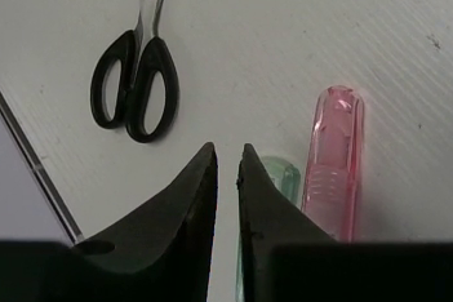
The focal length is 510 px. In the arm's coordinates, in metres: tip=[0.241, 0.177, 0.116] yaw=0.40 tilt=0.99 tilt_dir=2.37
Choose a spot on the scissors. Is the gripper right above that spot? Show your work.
Scissors: at (141, 53)
Spot straight below the gripper: (341, 135)
Gap right in the picture ≈ -0.127 m
Gap up in the picture ≈ 0.042 m
Picture right, in the arm's axes = (cos(yaw), sin(yaw)) = (cos(0.40), sin(0.40)) = (0.921, 0.389)
Picture up, in the arm's axes = (-sin(yaw), cos(yaw)) = (-0.389, 0.921)
Move = gap right × picture right + gap up × picture up = -0.127 × (0.921, 0.389) + 0.042 × (-0.389, 0.921) = (-0.133, -0.011) m
New position = tip + move = (0.241, 0.177) + (-0.133, -0.011) = (0.108, 0.166) m
Distance to move = √((-0.133)² + (-0.011)²) = 0.133 m
Lined up (within 0.02 m)? 0.133 ≥ 0.02, so no
